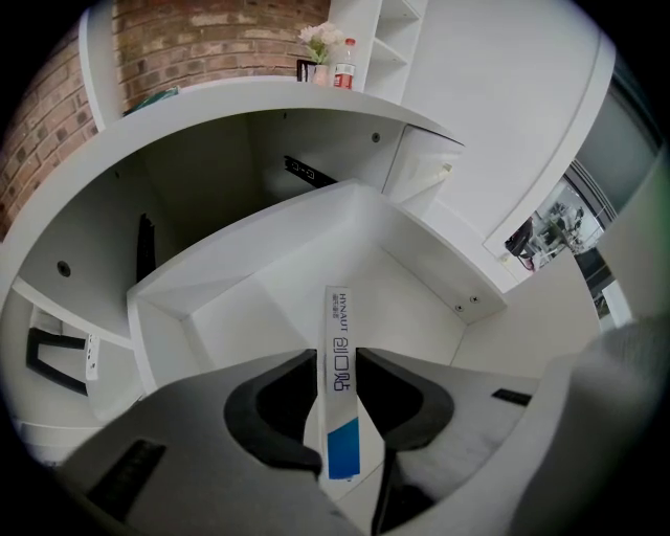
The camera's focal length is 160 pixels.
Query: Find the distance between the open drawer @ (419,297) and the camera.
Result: About 22.8 centimeters
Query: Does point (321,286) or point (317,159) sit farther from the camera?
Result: Point (317,159)
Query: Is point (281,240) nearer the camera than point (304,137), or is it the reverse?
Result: Point (281,240)
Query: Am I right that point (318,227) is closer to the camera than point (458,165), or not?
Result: Yes
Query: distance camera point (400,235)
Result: About 23.1 centimeters
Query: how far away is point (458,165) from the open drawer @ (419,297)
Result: About 99.6 centimeters
